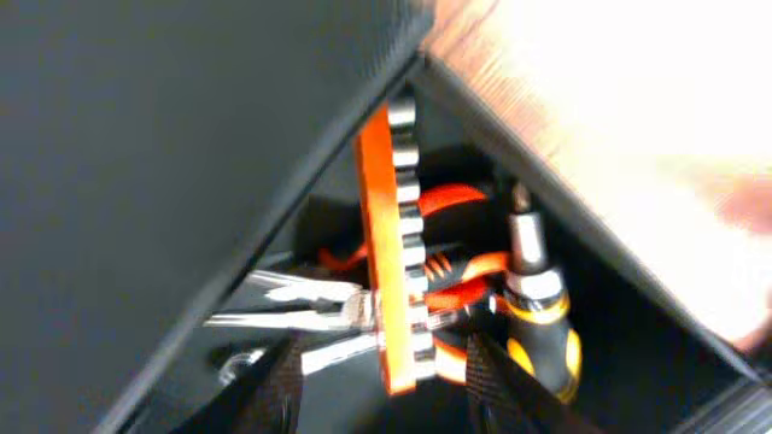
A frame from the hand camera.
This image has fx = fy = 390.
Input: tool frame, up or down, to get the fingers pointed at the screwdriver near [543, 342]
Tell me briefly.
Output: Go down.
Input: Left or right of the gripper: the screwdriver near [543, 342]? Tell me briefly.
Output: The screwdriver near [543, 342] lies to the gripper's right.
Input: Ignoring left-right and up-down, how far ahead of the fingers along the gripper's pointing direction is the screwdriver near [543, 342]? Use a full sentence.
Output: The screwdriver near [543, 342] lies ahead of the gripper tips, along the gripper axis, by 5.9 cm.
